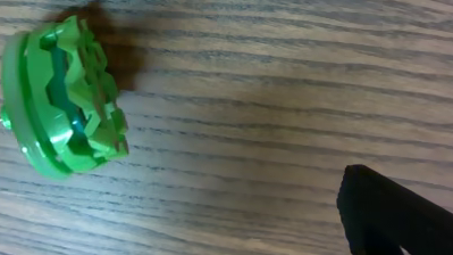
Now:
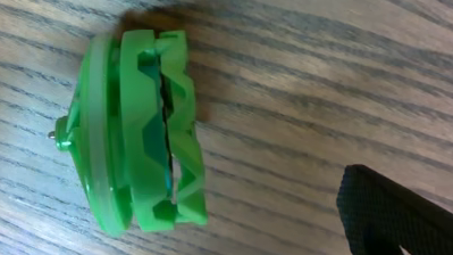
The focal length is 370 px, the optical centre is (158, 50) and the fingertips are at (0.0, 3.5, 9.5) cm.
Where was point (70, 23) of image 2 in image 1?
[7, 33]
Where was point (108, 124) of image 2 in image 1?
[23, 95]
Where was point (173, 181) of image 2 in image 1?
[79, 123]
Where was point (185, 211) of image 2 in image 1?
[96, 145]
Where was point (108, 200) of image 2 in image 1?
[40, 154]
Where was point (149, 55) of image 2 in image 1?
[50, 39]
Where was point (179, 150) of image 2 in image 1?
[76, 96]
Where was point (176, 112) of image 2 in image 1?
[70, 71]
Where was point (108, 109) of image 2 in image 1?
[21, 81]
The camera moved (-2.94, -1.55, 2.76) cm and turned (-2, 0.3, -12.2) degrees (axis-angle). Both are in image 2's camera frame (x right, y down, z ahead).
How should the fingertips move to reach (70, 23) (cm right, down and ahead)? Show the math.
Same point in image 1: (7, 33)
Lens distortion: small
With the camera's turn undone = (7, 33) rotated by (2, -0.3, 12.2) degrees = (13, -12)
Parallax in x = 13 - 70 = -57 px
Pixels from centre = 13 - 158 = -145 px
Depth = (focal length * move right - pixels from centre * move ahead) / parallax = (370 * (-2.94) - (-145) * 2.76) / (-57) = (-1087.8 - (-400.2)) / (-57) = -687.6 / (-57) = 12.1 cm
Right of the camera = (x - centre x) * depth / focal length = (70 - 158) * 12.1 / 370 = -2.9 cm
Down from the camera = (y - centre y) * depth / focal length = (23 - 50) * 12.1 / 370 = -0.9 cm
Offset = (right, down, depth) - fingertips = (-2.9, -0.9, 12.1) - (0.0, 3.5, 9.5) = (-2.9, -4.4, 2.6) cm
Between the fingers? no
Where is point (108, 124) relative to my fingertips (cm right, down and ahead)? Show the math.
Same point in image 1: (23, 95)
Lens distortion: small
With the camera's turn undone = (23, 95) rotated by (2, -0.3, 12.2) degrees = (16, 52)
Parallax in x = 16 - 108 = -92 px
Pixels from centre = 16 - 158 = -142 px
Depth = (focal length * move right - pixels from centre * move ahead) / parallax = (370 * (-2.94) - (-142) * 2.76) / (-92) = (-1087.8 - (-391.92)) / (-92) = -695.88 / (-92) = 7.6 cm
Right of the camera = (x - centre x) * depth / focal length = (108 - 158) * 7.6 / 370 = -1.0 cm
Down from the camera = (y - centre y) * depth / focal length = (124 - 50) * 7.6 / 370 = 1.5 cm
Offset = (right, down, depth) - fingertips = (-1.0, 1.5, 7.6) - (0.0, 3.5, 9.5) = (-1.0, -2.0, -1.9) cm
Between the fingers? no
